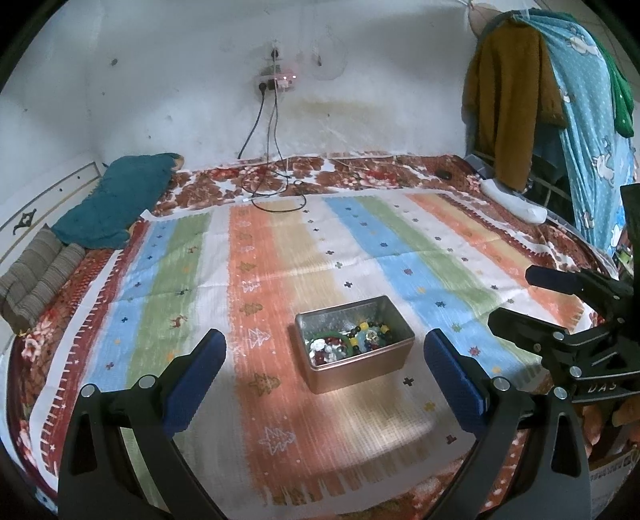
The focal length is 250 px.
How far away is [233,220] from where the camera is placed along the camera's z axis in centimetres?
68.3

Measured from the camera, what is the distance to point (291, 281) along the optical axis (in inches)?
18.83

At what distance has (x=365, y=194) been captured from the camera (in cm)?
90.1

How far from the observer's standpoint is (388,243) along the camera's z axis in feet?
1.992

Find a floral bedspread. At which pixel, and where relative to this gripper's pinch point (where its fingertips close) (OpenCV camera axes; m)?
(352,172), offset (0.126, -0.441, 0.901)

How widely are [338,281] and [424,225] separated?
15.45 inches

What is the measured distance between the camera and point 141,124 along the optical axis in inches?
30.40

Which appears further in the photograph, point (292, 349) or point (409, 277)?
point (409, 277)

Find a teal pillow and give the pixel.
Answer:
(116, 200)

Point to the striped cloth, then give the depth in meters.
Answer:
[280, 248], 0.574 meters

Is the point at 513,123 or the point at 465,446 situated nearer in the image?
the point at 465,446

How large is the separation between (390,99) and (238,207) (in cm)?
93.8

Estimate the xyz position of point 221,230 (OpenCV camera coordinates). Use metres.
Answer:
(-0.283, -0.093, 0.633)

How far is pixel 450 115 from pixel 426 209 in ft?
2.721

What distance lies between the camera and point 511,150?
33.40 inches

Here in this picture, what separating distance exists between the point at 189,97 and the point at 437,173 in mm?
1259

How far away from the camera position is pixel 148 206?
0.708 m

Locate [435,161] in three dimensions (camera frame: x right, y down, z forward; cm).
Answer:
(60.6, -56.3, 116.5)

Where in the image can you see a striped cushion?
(36,276)

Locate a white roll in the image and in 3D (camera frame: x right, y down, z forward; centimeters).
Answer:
(514, 200), at (88.5, -29.6, 86.2)

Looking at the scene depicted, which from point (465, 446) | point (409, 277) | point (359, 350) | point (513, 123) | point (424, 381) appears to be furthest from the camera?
point (513, 123)

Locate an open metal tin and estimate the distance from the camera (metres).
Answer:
(362, 368), 0.282 metres

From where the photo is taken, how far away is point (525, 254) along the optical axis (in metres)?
0.597
